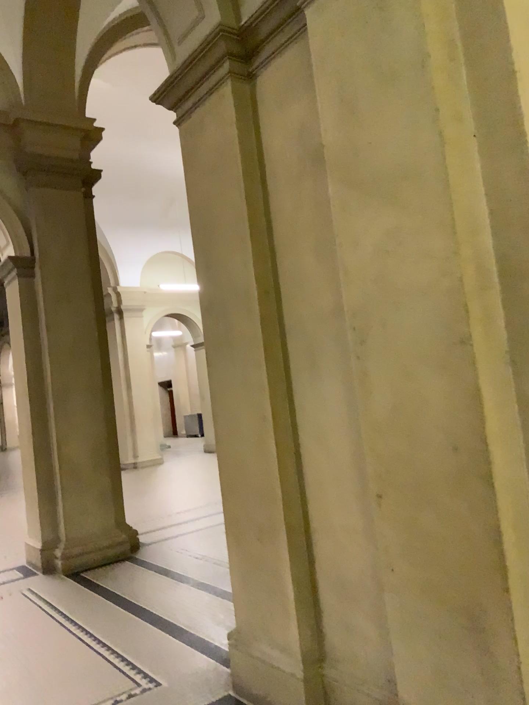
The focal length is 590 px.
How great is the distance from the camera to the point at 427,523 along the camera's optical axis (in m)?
2.00

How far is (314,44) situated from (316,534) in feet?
6.80

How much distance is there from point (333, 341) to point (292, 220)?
62cm

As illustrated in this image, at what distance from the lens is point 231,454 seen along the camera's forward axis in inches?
116

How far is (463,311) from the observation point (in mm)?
1896

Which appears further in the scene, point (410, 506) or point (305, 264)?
point (305, 264)

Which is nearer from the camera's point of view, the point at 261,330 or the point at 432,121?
the point at 432,121

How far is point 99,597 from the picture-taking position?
460 centimetres

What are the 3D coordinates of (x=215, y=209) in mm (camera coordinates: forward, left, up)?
(2969, 245, 688)

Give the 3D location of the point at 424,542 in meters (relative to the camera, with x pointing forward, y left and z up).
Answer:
(2.01, -0.55, -0.68)

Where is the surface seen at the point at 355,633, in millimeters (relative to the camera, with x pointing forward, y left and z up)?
(2438, -384, -1202)

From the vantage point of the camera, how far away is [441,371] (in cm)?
194

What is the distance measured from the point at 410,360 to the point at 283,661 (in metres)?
1.59

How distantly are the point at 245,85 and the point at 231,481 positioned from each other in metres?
1.95

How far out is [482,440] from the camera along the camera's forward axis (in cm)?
183

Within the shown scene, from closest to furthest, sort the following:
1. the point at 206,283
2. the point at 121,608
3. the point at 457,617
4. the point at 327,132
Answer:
1. the point at 457,617
2. the point at 327,132
3. the point at 206,283
4. the point at 121,608

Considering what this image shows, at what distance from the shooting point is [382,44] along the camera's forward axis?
205 cm

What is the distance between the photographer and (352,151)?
7.21 ft

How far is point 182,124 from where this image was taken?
127 inches

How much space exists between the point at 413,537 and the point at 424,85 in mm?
1539

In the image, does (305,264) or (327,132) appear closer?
(327,132)

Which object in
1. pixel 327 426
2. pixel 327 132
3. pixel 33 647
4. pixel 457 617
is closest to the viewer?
pixel 457 617

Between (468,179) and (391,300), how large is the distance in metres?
0.48
